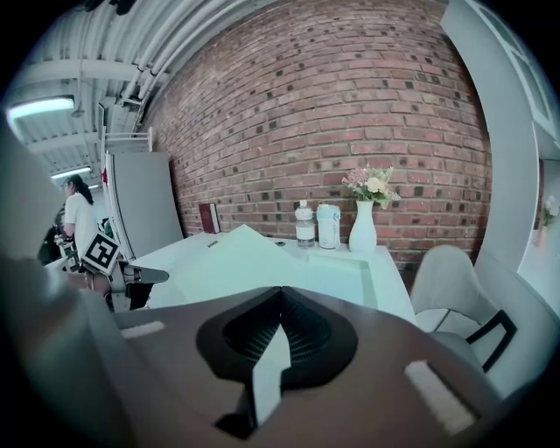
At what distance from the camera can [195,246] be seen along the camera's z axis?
2.292ft

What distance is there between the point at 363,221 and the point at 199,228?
47.00 inches

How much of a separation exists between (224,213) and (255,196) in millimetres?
294

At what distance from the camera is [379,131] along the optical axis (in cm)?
38.9

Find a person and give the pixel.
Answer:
(79, 219)

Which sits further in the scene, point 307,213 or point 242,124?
point 242,124

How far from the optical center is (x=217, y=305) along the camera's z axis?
66 millimetres

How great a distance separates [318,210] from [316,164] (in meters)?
0.212

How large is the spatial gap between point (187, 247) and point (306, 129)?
0.897 metres

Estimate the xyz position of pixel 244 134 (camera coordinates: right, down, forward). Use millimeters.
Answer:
(-207, -468, 627)

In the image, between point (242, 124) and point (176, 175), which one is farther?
point (176, 175)

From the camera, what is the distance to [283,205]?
65.5cm

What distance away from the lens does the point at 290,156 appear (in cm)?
56.8

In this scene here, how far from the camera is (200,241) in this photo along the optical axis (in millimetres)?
775

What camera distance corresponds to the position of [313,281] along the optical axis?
35.1 centimetres

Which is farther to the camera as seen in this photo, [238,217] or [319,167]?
[238,217]

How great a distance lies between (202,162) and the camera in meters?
0.816

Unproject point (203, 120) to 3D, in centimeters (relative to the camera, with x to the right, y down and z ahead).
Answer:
(-55.9, -70.8, 71.5)
